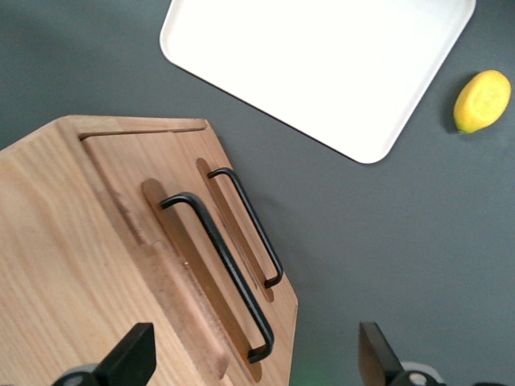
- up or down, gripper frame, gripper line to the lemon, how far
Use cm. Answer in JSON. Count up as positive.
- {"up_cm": 16}
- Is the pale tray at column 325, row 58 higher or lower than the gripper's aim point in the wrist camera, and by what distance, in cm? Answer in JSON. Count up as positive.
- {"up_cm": 23}
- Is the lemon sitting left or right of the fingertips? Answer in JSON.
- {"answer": "right"}
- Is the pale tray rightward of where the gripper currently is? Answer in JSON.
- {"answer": true}
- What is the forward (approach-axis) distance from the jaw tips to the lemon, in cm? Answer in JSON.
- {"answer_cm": 32}
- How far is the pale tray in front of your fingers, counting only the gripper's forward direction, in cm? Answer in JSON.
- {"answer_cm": 37}
